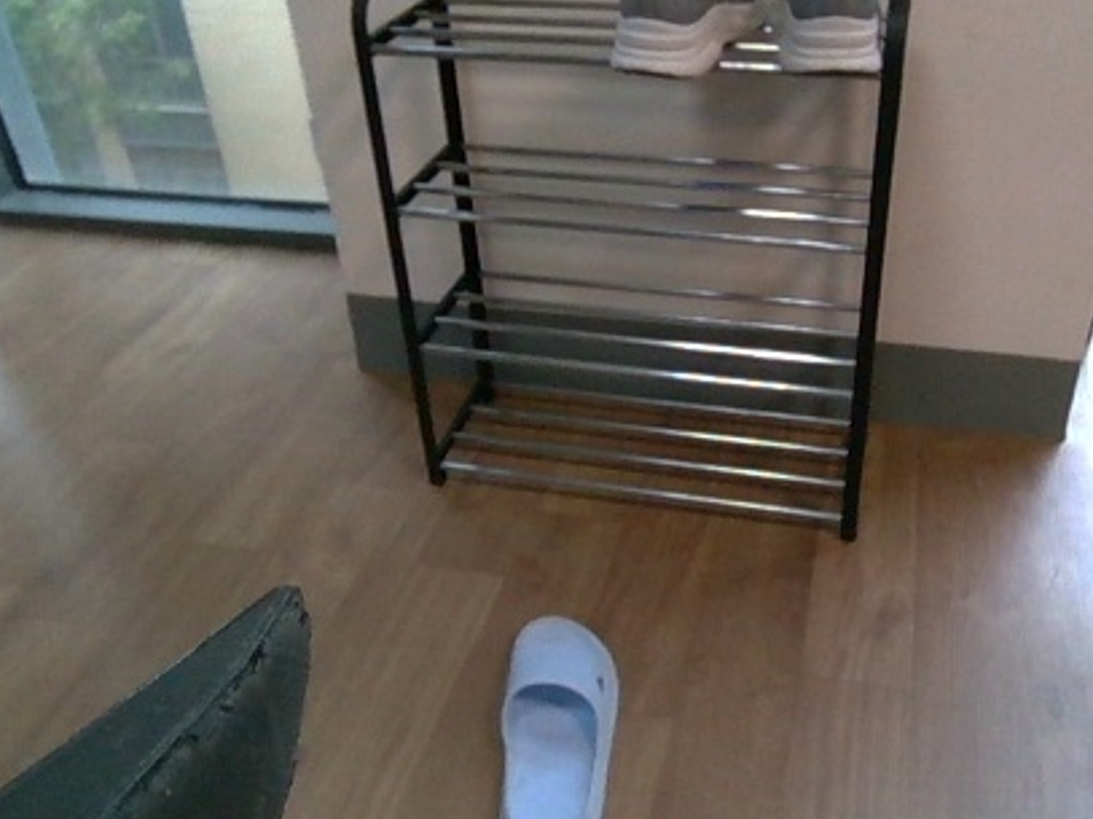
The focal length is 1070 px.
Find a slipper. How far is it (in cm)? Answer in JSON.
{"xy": [562, 694], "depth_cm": 90.8}
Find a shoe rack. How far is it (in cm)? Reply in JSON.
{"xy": [514, 393], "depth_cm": 134.8}
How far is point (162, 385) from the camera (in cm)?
143.3
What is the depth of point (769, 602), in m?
1.035
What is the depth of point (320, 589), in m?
1.075
